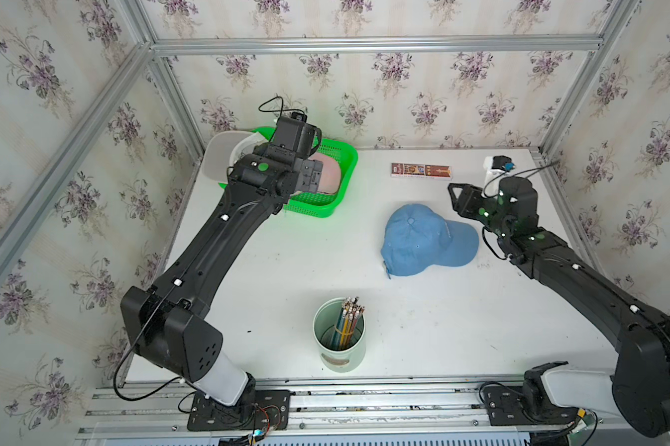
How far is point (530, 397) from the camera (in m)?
0.669
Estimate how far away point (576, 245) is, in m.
1.021
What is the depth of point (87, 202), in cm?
76.5
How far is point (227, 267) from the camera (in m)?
0.484
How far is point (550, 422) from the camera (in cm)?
72.6
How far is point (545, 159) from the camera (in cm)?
127.6
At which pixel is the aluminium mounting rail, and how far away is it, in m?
(381, 407), 0.758 m
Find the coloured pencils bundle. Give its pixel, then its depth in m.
(352, 310), 0.699 m
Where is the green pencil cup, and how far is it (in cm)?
(344, 361), 72.5 cm
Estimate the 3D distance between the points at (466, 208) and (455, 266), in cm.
26.2
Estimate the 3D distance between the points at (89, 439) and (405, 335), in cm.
66.7
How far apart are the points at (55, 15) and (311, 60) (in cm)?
55.8
